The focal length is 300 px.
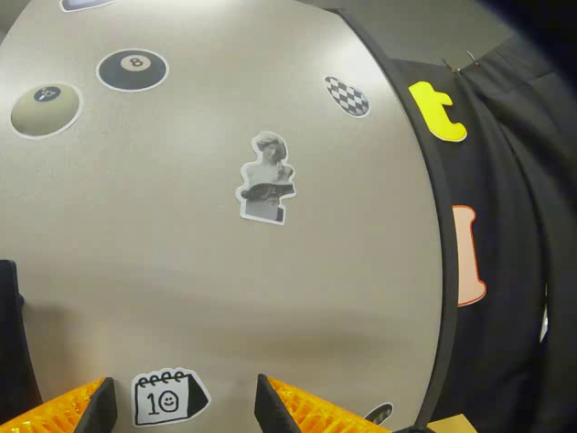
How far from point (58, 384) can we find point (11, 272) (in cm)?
7.2

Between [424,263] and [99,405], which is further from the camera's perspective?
[424,263]

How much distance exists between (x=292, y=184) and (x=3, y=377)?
0.21m

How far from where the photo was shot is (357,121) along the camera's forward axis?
0.801ft

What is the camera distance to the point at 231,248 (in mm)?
154

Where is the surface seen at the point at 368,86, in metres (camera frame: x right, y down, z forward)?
(0.098, -0.157, 0.281)

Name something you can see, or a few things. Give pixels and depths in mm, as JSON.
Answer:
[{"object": "door", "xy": [189, 274], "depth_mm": 139}]

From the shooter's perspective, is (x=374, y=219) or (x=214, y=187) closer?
(x=214, y=187)

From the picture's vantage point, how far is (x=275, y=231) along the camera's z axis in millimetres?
171

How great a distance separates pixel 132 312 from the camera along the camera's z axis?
0.390 ft

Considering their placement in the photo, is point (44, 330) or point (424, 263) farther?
point (424, 263)

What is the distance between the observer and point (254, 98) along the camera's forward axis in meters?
0.19

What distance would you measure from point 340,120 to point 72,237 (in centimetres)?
21.7

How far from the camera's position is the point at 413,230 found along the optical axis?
24.6 cm

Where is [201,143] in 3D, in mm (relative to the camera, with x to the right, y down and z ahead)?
(-48, -50, 163)

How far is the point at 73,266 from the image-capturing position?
10.9cm

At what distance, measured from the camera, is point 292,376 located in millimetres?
155

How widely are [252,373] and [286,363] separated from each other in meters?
0.02
